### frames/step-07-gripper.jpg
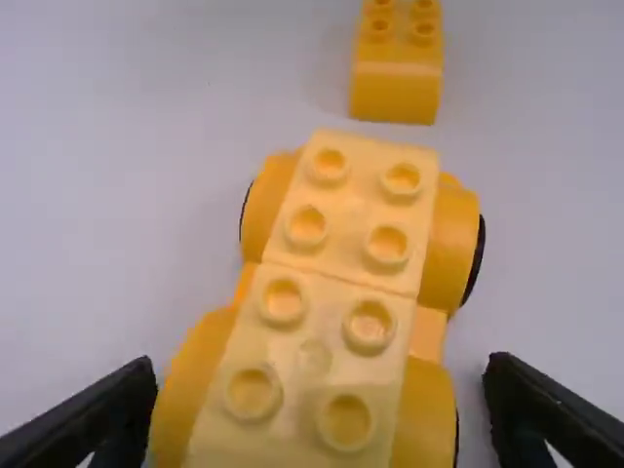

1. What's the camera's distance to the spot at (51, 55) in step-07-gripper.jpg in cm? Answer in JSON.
{"result_cm": 17}
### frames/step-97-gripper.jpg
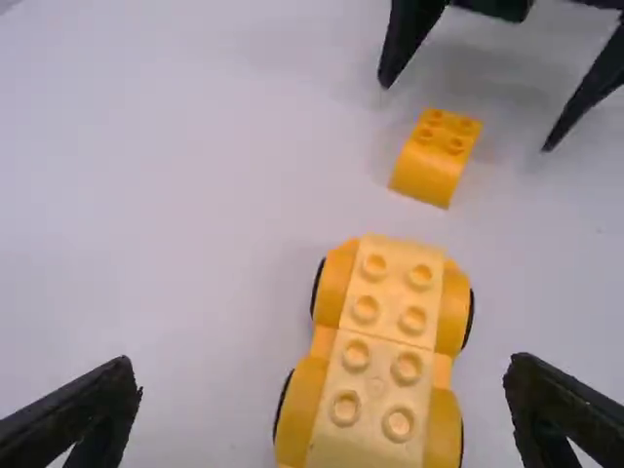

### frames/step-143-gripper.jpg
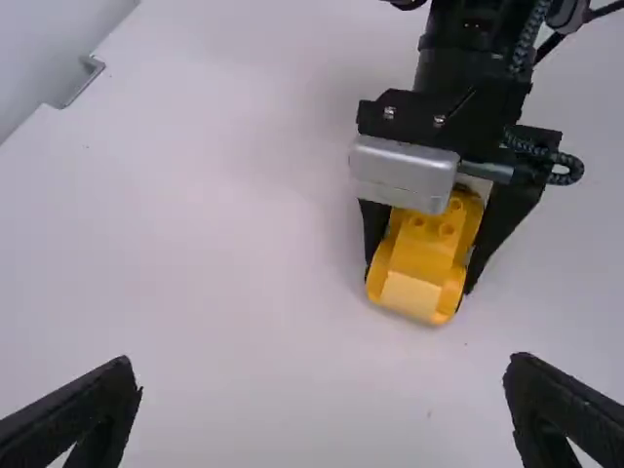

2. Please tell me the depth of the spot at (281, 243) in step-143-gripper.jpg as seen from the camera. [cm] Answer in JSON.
{"result_cm": 28}
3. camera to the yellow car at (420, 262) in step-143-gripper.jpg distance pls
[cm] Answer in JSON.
{"result_cm": 22}
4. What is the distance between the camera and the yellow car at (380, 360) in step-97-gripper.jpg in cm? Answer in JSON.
{"result_cm": 12}
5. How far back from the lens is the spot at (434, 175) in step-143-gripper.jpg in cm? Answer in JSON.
{"result_cm": 15}
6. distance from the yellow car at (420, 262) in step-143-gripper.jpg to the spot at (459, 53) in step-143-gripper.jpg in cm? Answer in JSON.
{"result_cm": 11}
